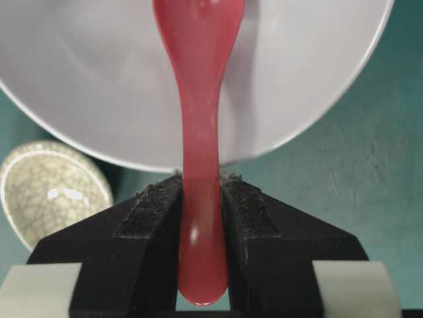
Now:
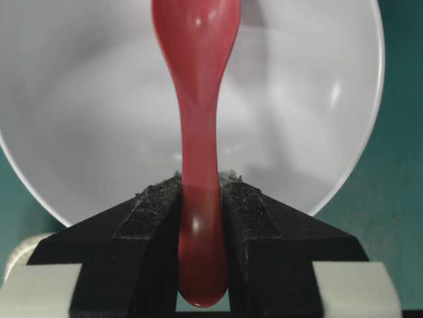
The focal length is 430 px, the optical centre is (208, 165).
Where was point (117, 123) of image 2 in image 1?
[102, 15]
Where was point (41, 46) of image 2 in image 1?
out of view
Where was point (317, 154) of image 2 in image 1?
[328, 43]
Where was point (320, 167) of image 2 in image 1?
[331, 57]
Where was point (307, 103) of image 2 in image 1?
out of view
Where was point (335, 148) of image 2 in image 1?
[349, 34]
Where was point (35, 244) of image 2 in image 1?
[27, 152]
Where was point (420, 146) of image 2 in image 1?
out of view
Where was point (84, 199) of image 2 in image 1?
[70, 100]
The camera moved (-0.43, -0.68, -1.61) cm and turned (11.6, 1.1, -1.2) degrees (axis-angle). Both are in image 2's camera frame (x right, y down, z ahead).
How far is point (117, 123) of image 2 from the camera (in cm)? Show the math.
Match in image 1: (102, 15)
Lens distortion: small
Corrected for the turn = (102, 15) rotated by (-11.6, -1.1, 1.2) degrees = (101, 105)
Parallax in y = 105 - 123 = -18 px
Pixels from centre = 105 - 165 = -60 px
Depth = (focal length · move down - pixels from centre · move ahead) / parallax = (430 · (-0.68) - (-60) · (-1.61)) / (-18) = (-292.4 - 96.6) / (-18) = -389 / (-18) = 21.6 cm
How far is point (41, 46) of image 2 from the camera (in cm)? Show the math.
Match in image 1: out of view, so can't triangulate
Depth ≈ 18.7 cm
